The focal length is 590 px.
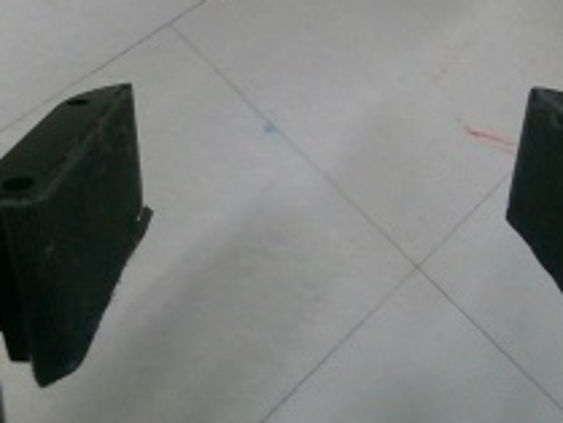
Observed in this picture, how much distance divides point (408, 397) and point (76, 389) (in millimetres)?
70

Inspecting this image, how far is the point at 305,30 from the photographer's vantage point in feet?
0.53

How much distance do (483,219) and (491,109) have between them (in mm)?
33

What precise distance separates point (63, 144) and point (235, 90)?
7.3cm

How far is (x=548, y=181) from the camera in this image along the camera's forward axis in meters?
0.10

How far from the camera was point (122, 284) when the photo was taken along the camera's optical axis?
13.2 cm

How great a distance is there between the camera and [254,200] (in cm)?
14.2

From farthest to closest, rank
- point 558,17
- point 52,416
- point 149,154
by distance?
point 558,17 → point 149,154 → point 52,416

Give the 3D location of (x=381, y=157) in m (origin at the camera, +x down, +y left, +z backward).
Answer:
(-0.014, -0.026, -0.149)

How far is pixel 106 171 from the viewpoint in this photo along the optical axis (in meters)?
0.09

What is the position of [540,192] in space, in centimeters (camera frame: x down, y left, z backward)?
(-0.3, -4.4, -9.9)

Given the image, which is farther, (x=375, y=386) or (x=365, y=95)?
(x=365, y=95)

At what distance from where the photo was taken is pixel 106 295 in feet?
0.32

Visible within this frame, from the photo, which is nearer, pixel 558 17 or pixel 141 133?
pixel 141 133

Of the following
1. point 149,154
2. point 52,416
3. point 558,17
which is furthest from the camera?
point 558,17

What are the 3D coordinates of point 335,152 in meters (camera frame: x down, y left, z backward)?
(-0.015, -0.014, -0.149)

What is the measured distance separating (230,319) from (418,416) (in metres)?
0.04

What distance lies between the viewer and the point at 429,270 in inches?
5.44

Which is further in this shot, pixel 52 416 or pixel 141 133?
pixel 141 133

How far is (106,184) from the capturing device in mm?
94

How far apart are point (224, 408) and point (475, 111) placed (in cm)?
9.9

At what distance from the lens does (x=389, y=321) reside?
5.24 inches
